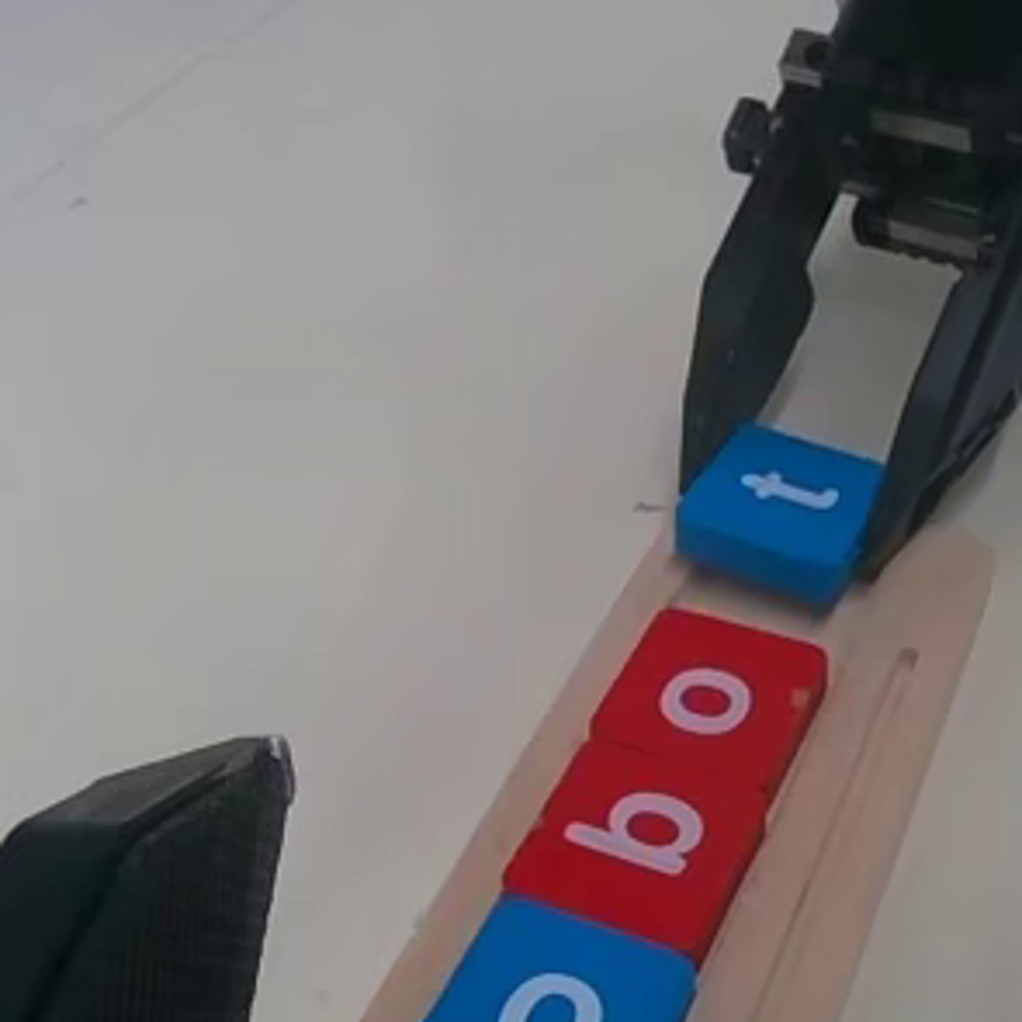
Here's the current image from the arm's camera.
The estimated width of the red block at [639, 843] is 3.1 cm.
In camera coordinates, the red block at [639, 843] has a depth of 20.0 cm.
